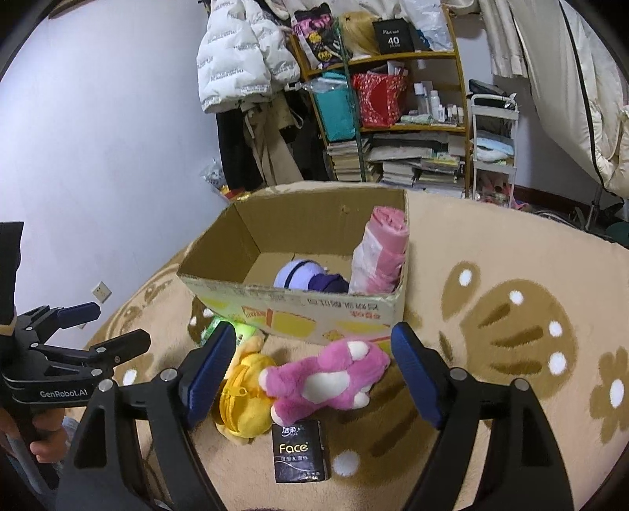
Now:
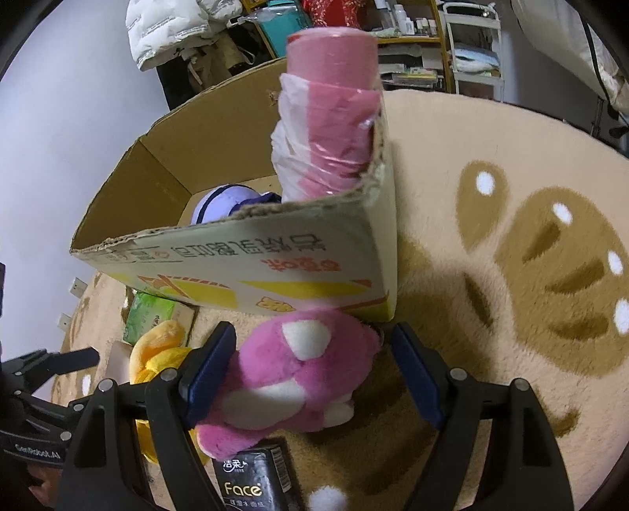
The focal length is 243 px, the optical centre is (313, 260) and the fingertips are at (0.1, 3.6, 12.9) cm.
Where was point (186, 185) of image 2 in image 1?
[259, 245]
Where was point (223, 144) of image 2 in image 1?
[300, 227]
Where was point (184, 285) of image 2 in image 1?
[281, 318]
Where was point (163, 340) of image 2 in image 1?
[254, 347]
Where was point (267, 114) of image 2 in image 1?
[336, 216]
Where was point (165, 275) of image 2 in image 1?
[274, 310]
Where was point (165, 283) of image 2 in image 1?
[264, 314]
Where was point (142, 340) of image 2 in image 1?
[241, 346]
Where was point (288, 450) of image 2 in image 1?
[324, 425]
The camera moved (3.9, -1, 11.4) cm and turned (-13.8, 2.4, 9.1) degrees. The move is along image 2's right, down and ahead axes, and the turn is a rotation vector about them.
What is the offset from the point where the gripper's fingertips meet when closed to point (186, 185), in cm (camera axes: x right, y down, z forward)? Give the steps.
In image 1: (259, 245)
Lens distortion: too large to triangulate
Depth: about 25.7 cm
Right of the camera: about -15.4 cm
Down from the camera: about -9.1 cm
Offset = (right, down, depth) - fingertips = (-15.4, -9.1, 25.7) - (0.1, 3.6, 12.9) = (-15.5, -12.7, 12.8) cm
Between the fingers? no
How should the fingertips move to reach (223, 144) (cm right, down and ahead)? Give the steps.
In image 1: (300, 227)
Lens distortion: too large to triangulate
Depth: about 19.8 cm
Right of the camera: about -8.4 cm
Down from the camera: about -10.9 cm
Offset = (right, down, depth) - fingertips = (-8.4, -10.9, 19.8) - (0.1, 3.6, 12.9) = (-8.5, -14.5, 6.9) cm
Between the fingers? no
